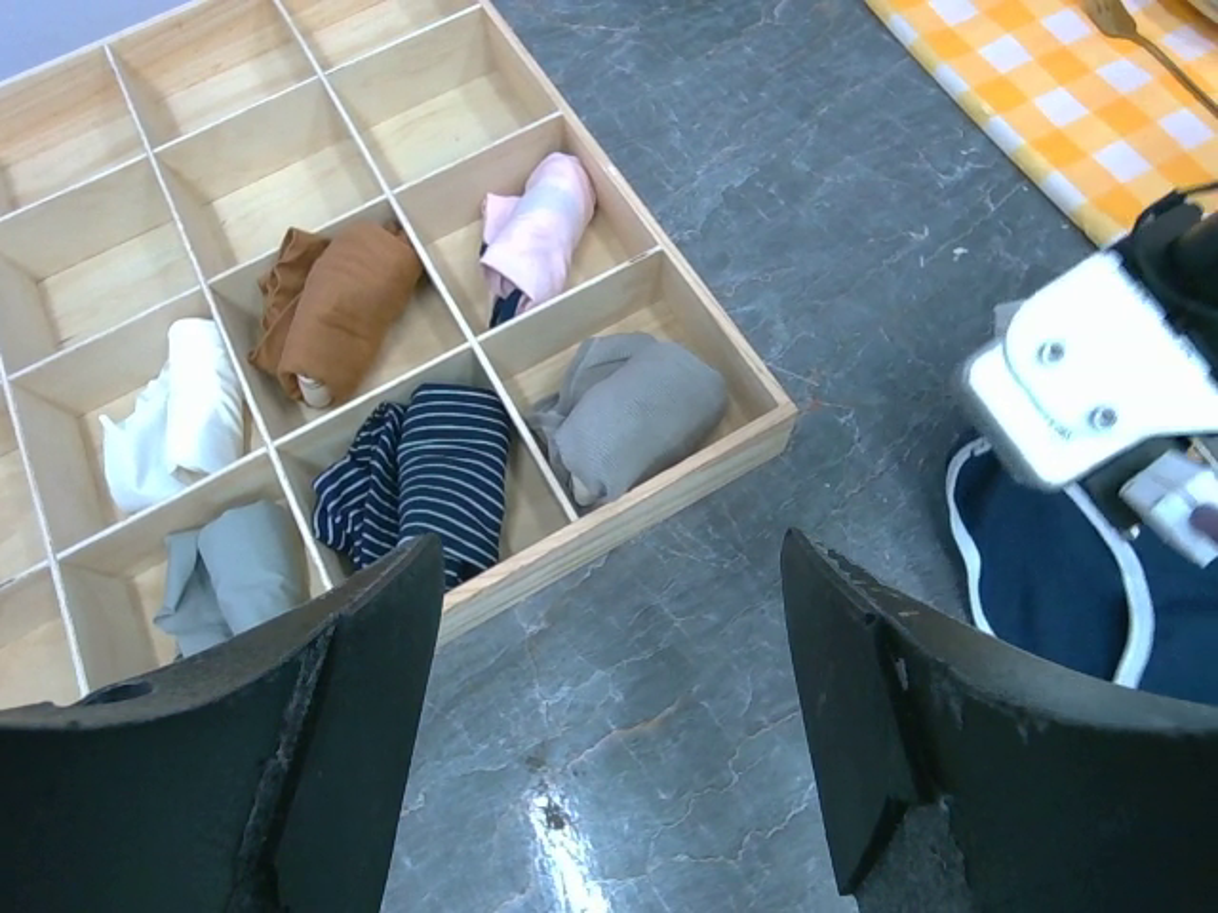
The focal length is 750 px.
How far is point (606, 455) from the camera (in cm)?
32.3
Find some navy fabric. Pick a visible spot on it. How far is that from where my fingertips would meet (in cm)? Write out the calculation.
Where the fingertips would meet: pixel (611, 553), depth ≈ 14.9 cm
Navy fabric: pixel (421, 470), depth ≈ 33.8 cm
Forward = object depth - fingertip depth = 33.8 - 14.9 = 18.9 cm
Right of the fingertips ≈ -8.8 cm
Down from the fingertips ≈ -1.4 cm
Straight-line distance = sqrt(forward^2 + right^2 + down^2) = sqrt(18.9^2 + (-8.8)^2 + (-1.4)^2) = 20.9 cm
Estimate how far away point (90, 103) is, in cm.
49.0
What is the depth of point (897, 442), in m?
0.384
